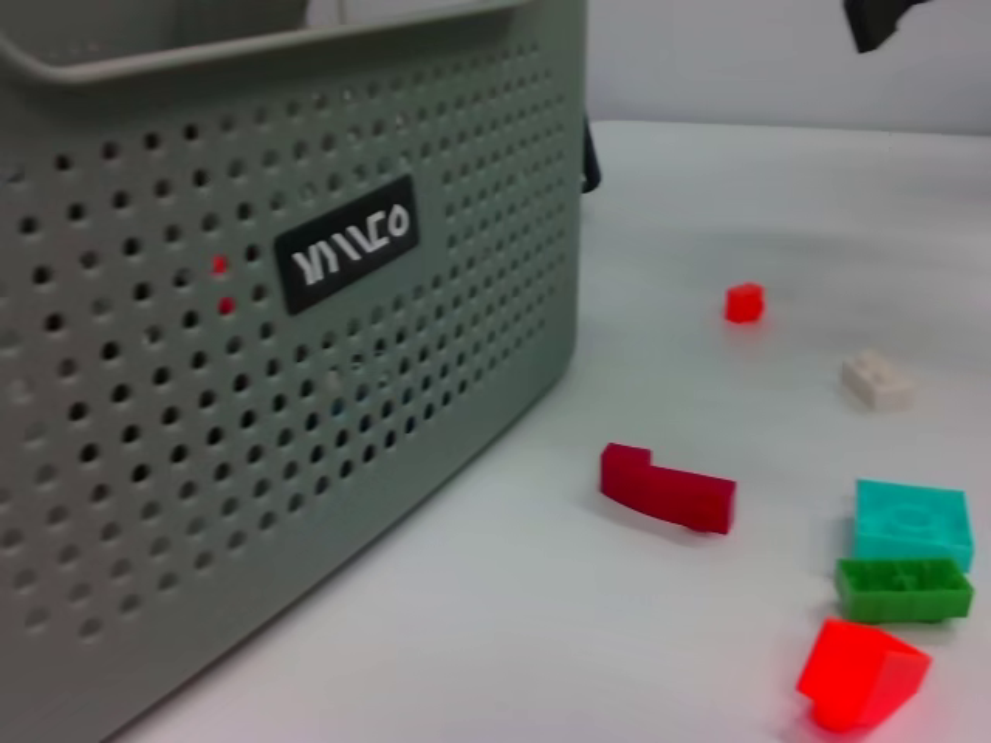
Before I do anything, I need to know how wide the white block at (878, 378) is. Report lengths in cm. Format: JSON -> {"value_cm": 2.0}
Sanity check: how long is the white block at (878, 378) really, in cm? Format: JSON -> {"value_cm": 3.3}
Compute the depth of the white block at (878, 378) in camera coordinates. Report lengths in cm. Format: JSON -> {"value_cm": 37.7}
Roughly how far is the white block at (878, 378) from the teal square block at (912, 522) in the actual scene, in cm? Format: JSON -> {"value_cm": 10.4}
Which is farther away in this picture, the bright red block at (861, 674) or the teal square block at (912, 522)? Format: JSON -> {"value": "teal square block"}
